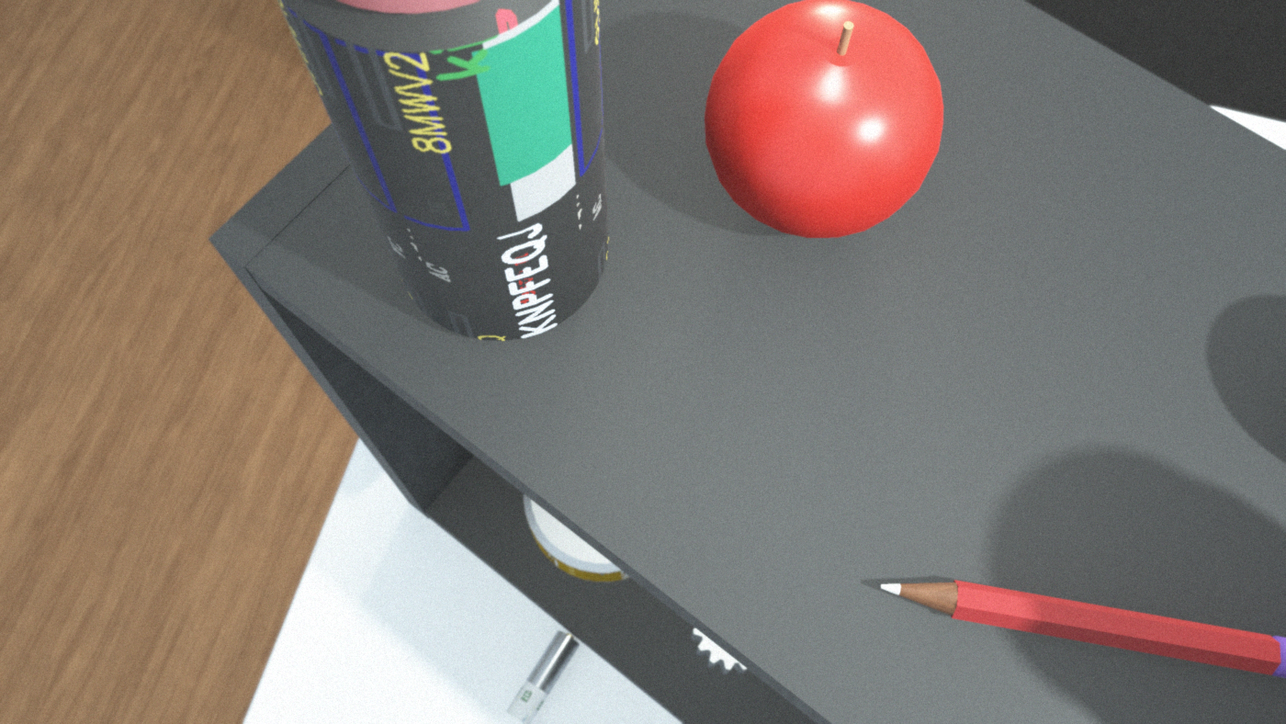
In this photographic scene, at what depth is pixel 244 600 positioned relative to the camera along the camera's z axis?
1429 mm

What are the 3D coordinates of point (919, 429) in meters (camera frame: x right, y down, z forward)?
(0.079, 0.019, 0.302)

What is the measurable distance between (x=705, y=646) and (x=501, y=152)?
1.254 feet

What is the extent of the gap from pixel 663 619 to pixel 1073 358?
0.320 metres

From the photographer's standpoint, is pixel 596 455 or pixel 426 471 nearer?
pixel 596 455

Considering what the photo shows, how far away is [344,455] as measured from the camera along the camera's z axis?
4.942 ft

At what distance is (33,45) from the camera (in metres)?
1.768

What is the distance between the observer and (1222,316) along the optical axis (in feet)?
1.039

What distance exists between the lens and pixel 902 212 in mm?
329

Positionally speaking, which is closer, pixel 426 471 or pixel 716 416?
pixel 716 416

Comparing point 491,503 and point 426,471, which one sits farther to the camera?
point 491,503

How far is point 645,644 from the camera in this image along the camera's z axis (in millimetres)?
570

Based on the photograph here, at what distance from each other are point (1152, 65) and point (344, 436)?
1.108m

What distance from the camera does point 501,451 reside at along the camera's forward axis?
299mm

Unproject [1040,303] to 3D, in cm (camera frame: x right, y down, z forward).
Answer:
(11.8, -1.7, 31.8)

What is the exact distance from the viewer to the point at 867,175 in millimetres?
279

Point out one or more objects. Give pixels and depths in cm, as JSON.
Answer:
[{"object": "pencil", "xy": [1101, 625], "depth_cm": 27.3}]

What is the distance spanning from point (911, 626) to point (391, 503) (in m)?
0.396
